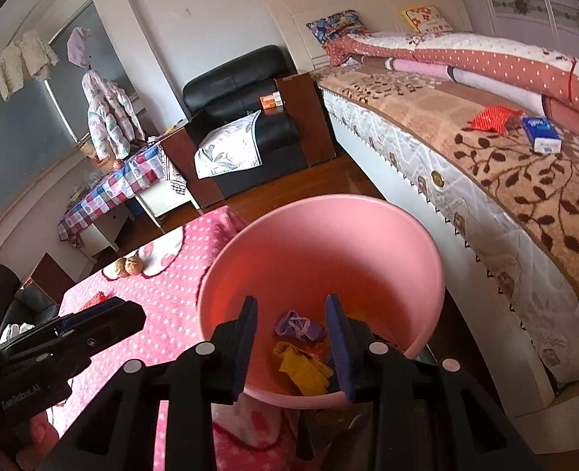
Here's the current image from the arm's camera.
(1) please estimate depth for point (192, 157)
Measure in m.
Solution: around 1.30 m
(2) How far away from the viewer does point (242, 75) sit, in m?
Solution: around 1.47 m
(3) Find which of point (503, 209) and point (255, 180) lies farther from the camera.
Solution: point (255, 180)
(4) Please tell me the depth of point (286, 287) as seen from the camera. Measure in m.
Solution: around 0.33 m
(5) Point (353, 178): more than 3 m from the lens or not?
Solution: no
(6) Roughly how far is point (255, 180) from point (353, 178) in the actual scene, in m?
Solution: around 0.56 m
